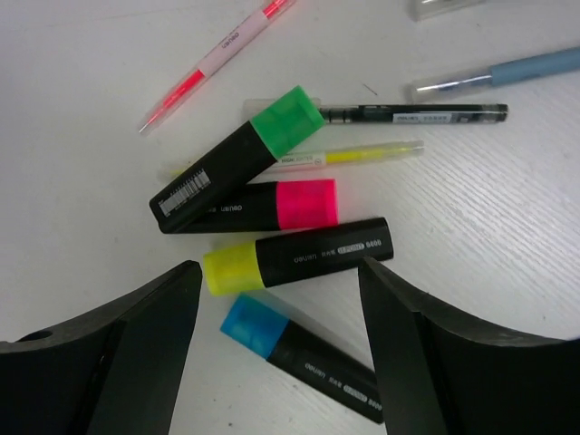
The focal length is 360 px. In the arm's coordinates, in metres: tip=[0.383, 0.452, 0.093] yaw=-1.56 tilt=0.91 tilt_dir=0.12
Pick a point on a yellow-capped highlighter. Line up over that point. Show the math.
Yellow-capped highlighter: at (298, 258)
Where the gripper would land: (294, 257)
Error right in the image ≈ 0.003 m
Error up in the image ≈ -0.001 m
Image right, in the arm's axes = (cos(yaw), sin(yaw)) = (cos(-1.56), sin(-1.56)) = (0.011, -1.000)
Image up, in the arm's axes = (-sin(yaw), cos(yaw)) = (1.000, 0.011)
Move = error right * image right + error up * image up = 0.003 * (0.011, -1.000) + (-0.001) * (1.000, 0.011) = (-0.001, -0.003) m
Target = tip + move = (0.383, 0.452) + (-0.001, -0.003) = (0.382, 0.449) m
Distance to move = sqrt((-0.001)^2 + (-0.003)^2) = 0.003 m
Lined up before the move (within 0.02 m)? 0.003 < 0.02, so yes
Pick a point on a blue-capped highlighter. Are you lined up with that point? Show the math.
Blue-capped highlighter: at (298, 353)
Where the gripper would land: (294, 257)
Error right in the image ≈ 0.002 m
Error up in the image ≈ -0.053 m
Image right, in the arm's axes = (cos(yaw), sin(yaw)) = (cos(-1.56), sin(-1.56)) = (0.011, -1.000)
Image up, in the arm's axes = (-sin(yaw), cos(yaw)) = (1.000, 0.011)
Move = error right * image right + error up * image up = 0.002 * (0.011, -1.000) + (-0.053) * (1.000, 0.011) = (-0.053, -0.003) m
Target = tip + move = (0.383, 0.452) + (-0.053, -0.003) = (0.330, 0.449) m
Distance to move = sqrt((-0.053)^2 + (-0.003)^2) = 0.053 m
Lined up (within 0.02 m)? 0.053 >= 0.02, so no
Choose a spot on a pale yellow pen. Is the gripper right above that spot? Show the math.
Pale yellow pen: at (363, 155)
Where the gripper would land: (294, 257)
Error right in the image ≈ 0.039 m
Error up in the image ≈ 0.056 m
Image right, in the arm's axes = (cos(yaw), sin(yaw)) = (cos(-1.56), sin(-1.56)) = (0.011, -1.000)
Image up, in the arm's axes = (-sin(yaw), cos(yaw)) = (1.000, 0.011)
Move = error right * image right + error up * image up = 0.039 * (0.011, -1.000) + 0.056 * (1.000, 0.011) = (0.056, -0.038) m
Target = tip + move = (0.383, 0.452) + (0.056, -0.038) = (0.439, 0.414) m
Distance to move = sqrt(0.056^2 + (-0.038)^2) = 0.068 m
Lined up (within 0.02 m)? 0.068 >= 0.02, so no
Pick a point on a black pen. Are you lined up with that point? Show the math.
Black pen: at (407, 112)
Where the gripper would land: (294, 257)
Error right in the image ≈ 0.062 m
Error up in the image ≈ 0.076 m
Image right, in the arm's axes = (cos(yaw), sin(yaw)) = (cos(-1.56), sin(-1.56)) = (0.011, -1.000)
Image up, in the arm's axes = (-sin(yaw), cos(yaw)) = (1.000, 0.011)
Move = error right * image right + error up * image up = 0.062 * (0.011, -1.000) + 0.076 * (1.000, 0.011) = (0.077, -0.061) m
Target = tip + move = (0.383, 0.452) + (0.077, -0.061) = (0.460, 0.391) m
Distance to move = sqrt(0.077^2 + (-0.061)^2) = 0.098 m
Lined up (within 0.02 m)? 0.098 >= 0.02, so no
